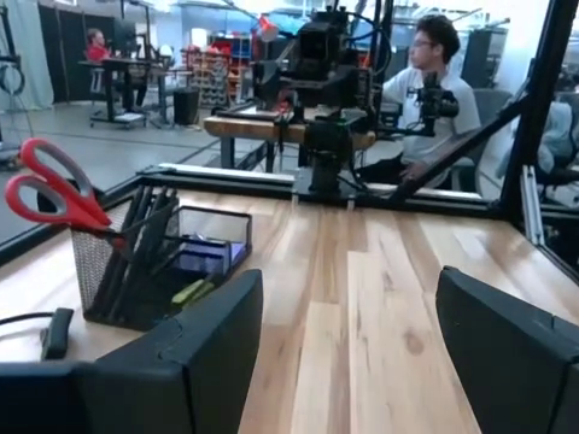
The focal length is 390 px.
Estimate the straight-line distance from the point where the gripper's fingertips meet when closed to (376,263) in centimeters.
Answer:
45.0

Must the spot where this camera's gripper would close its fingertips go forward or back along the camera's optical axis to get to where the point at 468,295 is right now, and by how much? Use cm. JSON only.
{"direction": "back", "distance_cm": 2.5}

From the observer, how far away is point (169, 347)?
0.065m

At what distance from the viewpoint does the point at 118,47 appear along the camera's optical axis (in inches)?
203.44

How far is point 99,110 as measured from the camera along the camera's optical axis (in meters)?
5.738

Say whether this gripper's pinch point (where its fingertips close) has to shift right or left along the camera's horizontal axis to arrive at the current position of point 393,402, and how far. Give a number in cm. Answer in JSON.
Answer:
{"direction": "right", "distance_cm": 6.9}

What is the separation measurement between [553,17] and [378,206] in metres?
0.423

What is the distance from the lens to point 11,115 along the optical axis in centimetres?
485.5

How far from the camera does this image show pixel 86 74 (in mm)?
5491

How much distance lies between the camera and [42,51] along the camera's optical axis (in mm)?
5149

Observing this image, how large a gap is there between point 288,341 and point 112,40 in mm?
5824

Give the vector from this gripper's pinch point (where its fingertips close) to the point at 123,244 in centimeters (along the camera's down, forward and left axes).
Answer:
(0.4, 25.3, 16.7)

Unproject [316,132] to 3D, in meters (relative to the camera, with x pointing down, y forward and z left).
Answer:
(-0.156, 0.716, -0.051)

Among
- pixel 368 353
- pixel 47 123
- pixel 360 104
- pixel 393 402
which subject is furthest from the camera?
pixel 47 123

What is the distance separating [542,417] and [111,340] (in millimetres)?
383

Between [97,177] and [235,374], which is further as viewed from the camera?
[97,177]

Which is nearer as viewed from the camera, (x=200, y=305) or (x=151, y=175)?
(x=200, y=305)

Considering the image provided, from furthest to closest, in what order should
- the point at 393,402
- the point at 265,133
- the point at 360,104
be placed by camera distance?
the point at 265,133, the point at 360,104, the point at 393,402

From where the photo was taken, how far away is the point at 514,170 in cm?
69.4

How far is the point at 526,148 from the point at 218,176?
606 millimetres

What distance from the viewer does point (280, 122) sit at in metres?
1.781

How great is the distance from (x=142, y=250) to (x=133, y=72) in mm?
5518

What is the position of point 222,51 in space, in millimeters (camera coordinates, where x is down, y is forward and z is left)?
(-2091, 5005, 834)

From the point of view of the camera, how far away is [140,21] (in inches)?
199.49

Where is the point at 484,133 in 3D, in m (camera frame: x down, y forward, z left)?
(-0.151, 0.675, -0.350)

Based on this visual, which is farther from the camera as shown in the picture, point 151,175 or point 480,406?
point 151,175

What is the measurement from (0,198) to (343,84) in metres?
3.254
